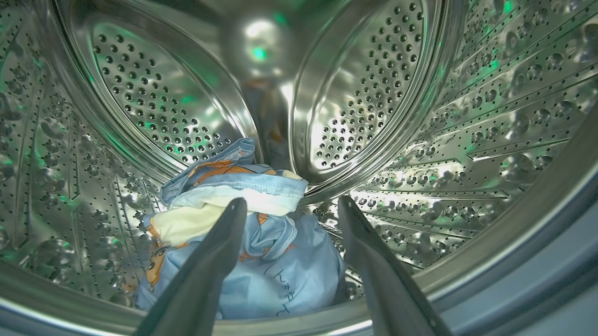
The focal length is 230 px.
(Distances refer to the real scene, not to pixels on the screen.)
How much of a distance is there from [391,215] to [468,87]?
186 millimetres

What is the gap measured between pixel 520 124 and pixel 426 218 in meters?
0.13

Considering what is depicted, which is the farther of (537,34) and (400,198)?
(400,198)

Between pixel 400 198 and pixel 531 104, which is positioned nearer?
pixel 531 104

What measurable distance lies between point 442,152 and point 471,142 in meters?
0.04

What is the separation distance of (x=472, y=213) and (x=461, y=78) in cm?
16.8

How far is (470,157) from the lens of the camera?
9.91 inches

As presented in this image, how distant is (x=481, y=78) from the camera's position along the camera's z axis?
0.25 meters

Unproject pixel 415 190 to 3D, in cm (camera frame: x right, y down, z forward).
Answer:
(15.8, 3.6, 30.2)

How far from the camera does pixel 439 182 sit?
0.911 feet

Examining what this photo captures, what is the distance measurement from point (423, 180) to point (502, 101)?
0.12 meters

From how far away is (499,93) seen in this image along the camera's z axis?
234 mm

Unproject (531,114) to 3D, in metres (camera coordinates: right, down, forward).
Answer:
(0.221, -0.047, 0.202)

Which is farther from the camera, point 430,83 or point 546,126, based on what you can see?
point 430,83

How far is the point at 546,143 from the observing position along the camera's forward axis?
186 millimetres

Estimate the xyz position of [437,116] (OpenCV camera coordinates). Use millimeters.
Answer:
(194, -65, 309)

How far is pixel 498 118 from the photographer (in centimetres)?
23.3

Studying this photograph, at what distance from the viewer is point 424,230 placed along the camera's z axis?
0.864 ft

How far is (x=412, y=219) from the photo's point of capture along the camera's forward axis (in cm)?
28.4

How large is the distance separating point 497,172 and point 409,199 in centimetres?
10.2

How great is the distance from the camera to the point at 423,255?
246mm
